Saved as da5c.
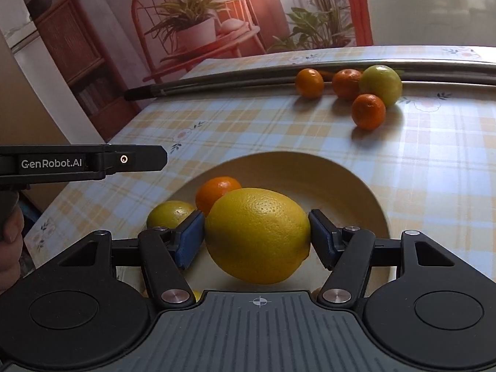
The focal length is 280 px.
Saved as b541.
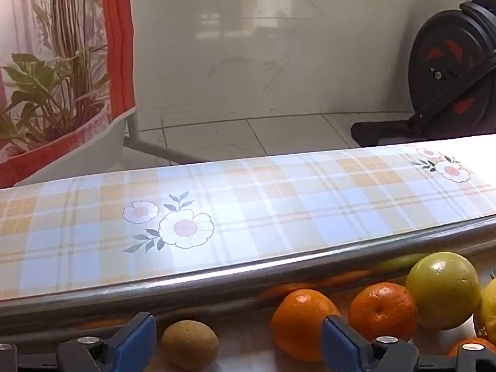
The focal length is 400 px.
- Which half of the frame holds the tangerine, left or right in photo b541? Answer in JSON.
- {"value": "right"}
